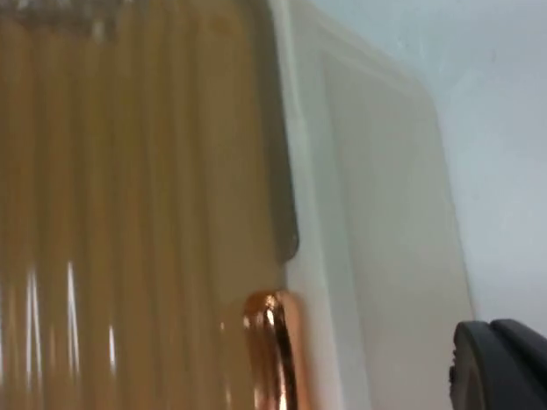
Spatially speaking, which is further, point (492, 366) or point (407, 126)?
point (407, 126)

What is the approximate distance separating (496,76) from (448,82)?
0.024 meters

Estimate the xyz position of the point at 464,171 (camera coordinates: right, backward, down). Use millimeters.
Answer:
(92, -261, -16)

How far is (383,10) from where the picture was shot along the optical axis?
0.302 metres

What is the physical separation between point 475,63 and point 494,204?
0.226ft

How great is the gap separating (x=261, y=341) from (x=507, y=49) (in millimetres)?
187

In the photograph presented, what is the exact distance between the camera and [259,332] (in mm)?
148

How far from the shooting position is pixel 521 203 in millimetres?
241

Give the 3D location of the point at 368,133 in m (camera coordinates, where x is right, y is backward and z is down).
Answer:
(0.041, -0.235, -0.031)

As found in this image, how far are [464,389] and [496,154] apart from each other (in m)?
0.167

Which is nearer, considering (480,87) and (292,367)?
(292,367)

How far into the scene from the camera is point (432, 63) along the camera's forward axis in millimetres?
278

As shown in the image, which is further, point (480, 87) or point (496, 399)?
point (480, 87)

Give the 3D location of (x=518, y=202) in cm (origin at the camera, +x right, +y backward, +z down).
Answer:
(10.9, -24.2, -0.1)

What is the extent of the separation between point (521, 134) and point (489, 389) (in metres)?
0.183

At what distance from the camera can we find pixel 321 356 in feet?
0.505

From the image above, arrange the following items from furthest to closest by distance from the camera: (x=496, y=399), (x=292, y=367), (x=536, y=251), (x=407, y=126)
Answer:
(x=407, y=126) > (x=536, y=251) > (x=292, y=367) > (x=496, y=399)

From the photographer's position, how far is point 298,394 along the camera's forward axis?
145 mm

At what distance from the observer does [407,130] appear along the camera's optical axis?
0.895ft

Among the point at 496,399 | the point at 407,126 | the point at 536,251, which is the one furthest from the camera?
the point at 407,126

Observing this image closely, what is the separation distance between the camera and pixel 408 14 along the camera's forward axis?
290 mm

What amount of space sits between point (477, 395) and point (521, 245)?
0.522ft

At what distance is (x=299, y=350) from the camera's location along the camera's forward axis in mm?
149
